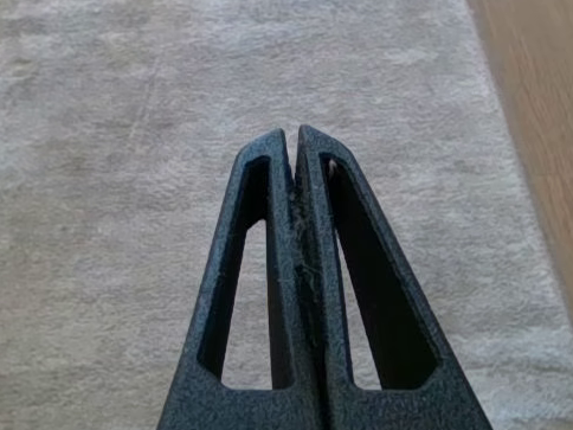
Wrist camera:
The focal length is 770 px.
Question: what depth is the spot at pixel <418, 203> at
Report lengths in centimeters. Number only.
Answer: 91.3

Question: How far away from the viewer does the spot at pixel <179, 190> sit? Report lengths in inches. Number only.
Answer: 36.2

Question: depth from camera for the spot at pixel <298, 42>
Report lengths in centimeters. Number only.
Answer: 107.0

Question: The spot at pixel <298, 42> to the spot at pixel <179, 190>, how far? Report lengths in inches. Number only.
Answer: 11.7

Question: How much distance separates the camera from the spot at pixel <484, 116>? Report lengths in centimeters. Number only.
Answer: 99.4

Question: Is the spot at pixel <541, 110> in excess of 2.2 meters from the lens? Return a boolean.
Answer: false

